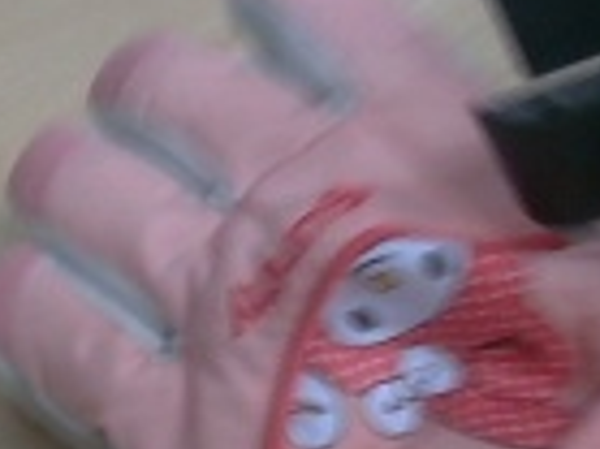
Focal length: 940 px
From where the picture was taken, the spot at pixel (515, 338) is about 6.0 inches away.
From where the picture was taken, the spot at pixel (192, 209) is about 7.0 inches away.
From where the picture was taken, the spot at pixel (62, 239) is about 7.3 inches away.
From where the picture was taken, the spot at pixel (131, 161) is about 7.4 inches away.
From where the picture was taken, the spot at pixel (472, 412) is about 5.9 inches away.
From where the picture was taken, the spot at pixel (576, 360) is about 5.8 inches away.
